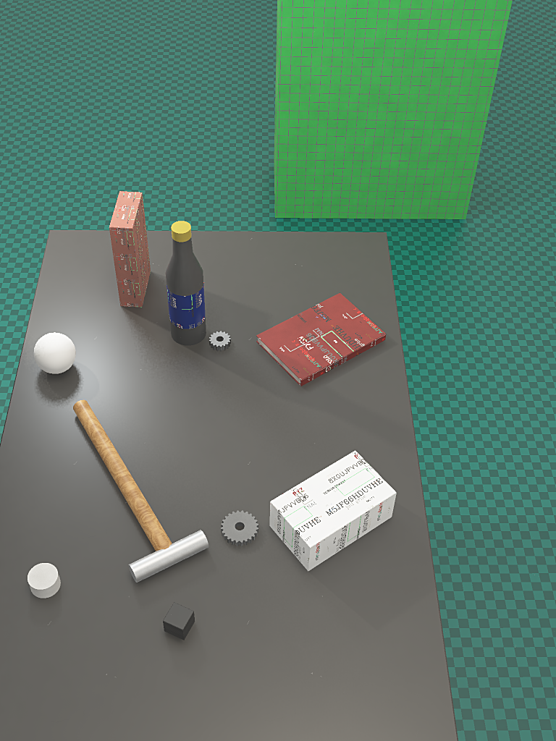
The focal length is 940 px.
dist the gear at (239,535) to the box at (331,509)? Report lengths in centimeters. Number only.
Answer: 14
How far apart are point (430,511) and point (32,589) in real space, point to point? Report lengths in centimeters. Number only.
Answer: 116
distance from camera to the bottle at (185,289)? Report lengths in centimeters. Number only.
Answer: 149
